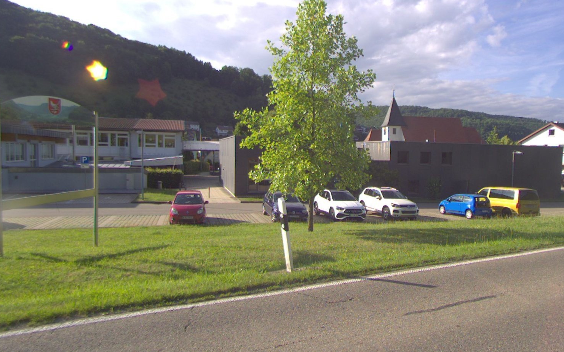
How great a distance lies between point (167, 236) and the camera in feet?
39.8

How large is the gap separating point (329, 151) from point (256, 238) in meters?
4.24

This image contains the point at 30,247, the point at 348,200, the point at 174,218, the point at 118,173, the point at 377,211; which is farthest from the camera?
the point at 118,173

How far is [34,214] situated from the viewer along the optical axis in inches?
781

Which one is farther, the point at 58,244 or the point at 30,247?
the point at 58,244

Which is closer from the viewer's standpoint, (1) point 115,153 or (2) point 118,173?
(2) point 118,173

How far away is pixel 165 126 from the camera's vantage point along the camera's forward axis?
159ft

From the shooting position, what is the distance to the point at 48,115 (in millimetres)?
9071

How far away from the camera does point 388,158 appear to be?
35084 millimetres

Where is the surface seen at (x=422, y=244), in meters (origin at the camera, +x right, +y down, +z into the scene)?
(3.54, 1.66, 9.22)

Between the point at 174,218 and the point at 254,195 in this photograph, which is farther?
the point at 254,195

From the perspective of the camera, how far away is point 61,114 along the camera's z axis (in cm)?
942

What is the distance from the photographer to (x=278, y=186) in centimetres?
1122

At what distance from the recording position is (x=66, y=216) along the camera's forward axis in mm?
19460

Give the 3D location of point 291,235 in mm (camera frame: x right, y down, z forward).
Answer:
(265, 1584, 10383)

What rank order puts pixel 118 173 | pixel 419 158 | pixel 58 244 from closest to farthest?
pixel 58 244 < pixel 118 173 < pixel 419 158

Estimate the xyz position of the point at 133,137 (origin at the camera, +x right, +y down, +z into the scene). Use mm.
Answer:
(-18499, -4721, 48349)

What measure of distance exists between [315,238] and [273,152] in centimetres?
469

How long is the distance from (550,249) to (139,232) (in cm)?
1182

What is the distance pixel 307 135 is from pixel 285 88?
5.40ft

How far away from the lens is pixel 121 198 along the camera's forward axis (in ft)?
89.3

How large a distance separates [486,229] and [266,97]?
8.28 m

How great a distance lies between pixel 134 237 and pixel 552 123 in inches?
2814
